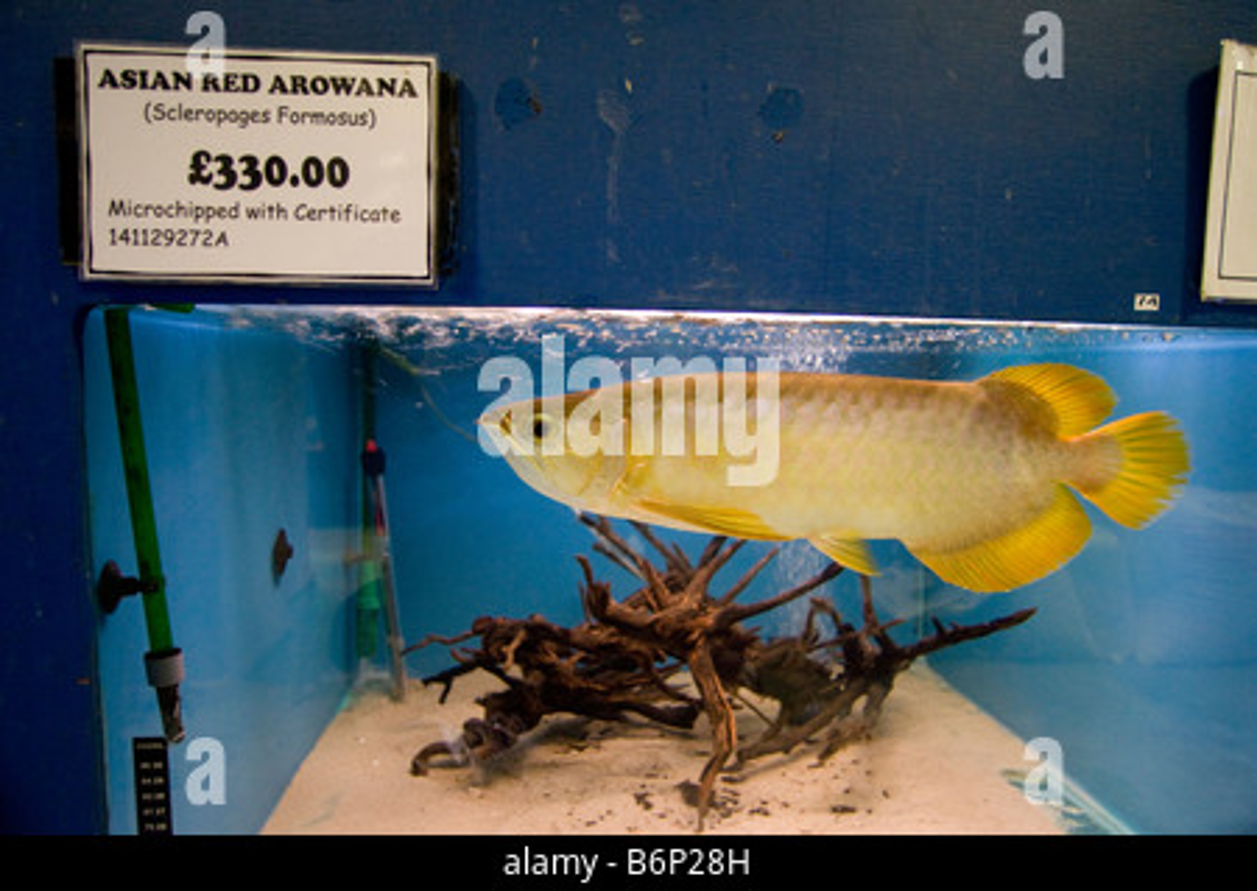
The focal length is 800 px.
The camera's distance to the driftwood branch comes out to 0.59 metres.
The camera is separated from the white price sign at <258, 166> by 0.46 metres.
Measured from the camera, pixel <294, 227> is 0.46 metres away.
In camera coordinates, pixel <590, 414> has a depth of 0.39 metres.
